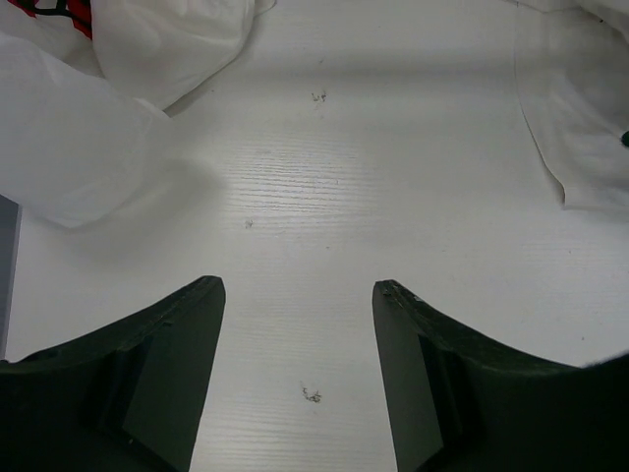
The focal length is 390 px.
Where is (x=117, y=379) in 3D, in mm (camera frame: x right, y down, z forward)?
(-36, 25, 71)

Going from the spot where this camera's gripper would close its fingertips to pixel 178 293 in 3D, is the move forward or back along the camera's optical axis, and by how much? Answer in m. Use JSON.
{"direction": "back", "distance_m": 0.029}

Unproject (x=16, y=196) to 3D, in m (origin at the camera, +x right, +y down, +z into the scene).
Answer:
(-0.201, -0.031, 0.259)

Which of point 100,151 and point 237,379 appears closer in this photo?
point 100,151

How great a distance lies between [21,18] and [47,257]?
0.655 feet

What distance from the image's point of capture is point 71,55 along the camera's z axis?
34.4 centimetres

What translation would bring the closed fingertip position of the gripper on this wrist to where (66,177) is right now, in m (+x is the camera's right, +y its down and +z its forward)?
(-0.153, -0.059, 0.097)

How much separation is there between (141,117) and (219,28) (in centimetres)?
15.2

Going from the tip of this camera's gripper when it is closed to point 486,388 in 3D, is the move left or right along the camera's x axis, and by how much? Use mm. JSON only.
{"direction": "right", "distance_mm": 31}

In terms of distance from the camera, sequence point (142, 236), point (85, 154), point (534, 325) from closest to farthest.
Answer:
point (85, 154), point (534, 325), point (142, 236)

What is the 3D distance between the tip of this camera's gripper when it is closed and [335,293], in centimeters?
19.6

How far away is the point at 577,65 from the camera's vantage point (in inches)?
13.99

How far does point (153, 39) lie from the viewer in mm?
356

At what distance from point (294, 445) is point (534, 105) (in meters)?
0.38

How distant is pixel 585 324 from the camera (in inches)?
12.82

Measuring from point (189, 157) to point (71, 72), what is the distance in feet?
0.54

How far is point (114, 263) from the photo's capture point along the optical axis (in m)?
0.36

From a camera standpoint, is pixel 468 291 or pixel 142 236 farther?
pixel 142 236

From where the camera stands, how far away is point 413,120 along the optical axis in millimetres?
357

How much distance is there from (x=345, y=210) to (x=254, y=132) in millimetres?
115

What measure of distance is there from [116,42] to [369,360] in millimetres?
368

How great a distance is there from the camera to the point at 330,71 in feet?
1.21

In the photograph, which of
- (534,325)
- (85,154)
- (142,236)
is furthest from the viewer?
(142,236)

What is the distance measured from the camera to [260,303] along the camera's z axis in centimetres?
34.4

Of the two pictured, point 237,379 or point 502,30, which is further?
point 502,30

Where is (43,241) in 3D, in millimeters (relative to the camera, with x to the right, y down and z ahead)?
(-255, -1, 362)

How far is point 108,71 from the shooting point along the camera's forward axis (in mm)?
353
